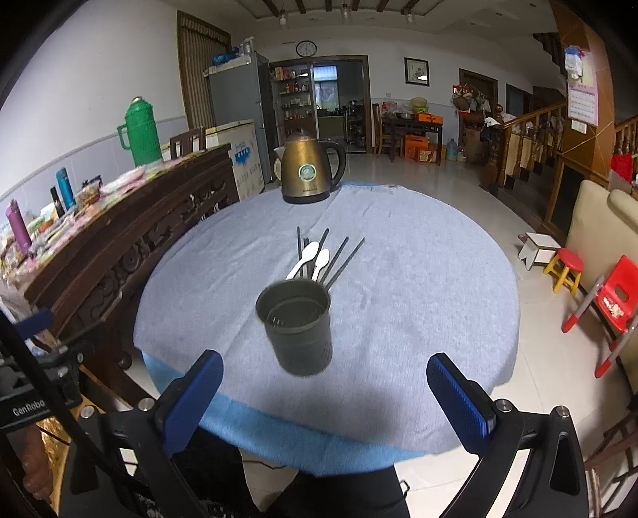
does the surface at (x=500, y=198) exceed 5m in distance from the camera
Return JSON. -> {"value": false}
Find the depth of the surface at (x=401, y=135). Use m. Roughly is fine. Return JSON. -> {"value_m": 3.5}
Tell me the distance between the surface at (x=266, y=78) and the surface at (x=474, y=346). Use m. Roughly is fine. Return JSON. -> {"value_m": 3.4}
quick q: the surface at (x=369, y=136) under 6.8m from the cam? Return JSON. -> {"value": true}
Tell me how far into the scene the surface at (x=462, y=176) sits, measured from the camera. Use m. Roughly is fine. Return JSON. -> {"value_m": 3.0}
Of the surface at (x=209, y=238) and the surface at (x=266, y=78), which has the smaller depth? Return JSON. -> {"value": "surface at (x=209, y=238)"}
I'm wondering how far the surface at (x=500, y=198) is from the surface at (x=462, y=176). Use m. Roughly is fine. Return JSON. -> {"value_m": 0.9}
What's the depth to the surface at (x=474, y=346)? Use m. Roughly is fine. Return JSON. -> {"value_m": 0.3}
